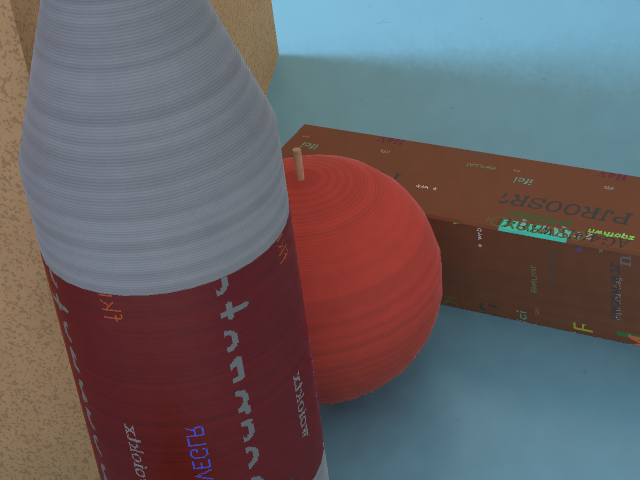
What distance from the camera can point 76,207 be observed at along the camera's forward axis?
0.305 m

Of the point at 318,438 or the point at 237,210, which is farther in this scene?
the point at 318,438

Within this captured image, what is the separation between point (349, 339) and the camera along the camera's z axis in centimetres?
41.3

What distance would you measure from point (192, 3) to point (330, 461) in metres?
0.178

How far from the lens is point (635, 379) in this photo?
0.448 meters

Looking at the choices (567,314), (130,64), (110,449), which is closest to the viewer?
(130,64)

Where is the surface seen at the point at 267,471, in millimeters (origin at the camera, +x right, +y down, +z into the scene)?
(-13, 57, 351)

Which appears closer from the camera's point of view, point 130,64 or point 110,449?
point 130,64

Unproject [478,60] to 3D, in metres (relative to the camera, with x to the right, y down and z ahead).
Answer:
(0.071, -0.081, 0.641)

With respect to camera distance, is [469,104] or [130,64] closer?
[130,64]

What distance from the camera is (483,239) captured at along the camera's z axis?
1.530 feet

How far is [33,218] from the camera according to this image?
324 millimetres

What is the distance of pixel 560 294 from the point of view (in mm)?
464

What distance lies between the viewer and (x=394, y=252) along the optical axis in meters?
0.417

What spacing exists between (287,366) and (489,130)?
26.7cm

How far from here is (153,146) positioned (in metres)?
0.299

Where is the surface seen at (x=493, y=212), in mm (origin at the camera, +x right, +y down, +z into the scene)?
(57, -9, 469)

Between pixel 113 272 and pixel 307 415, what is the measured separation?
73 mm

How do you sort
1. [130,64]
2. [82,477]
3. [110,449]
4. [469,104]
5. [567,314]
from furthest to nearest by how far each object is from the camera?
[469,104]
[567,314]
[82,477]
[110,449]
[130,64]

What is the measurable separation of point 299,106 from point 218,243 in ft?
1.038

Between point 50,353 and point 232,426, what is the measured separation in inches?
2.98

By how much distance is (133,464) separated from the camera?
0.348 meters

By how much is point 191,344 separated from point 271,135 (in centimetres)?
5.1
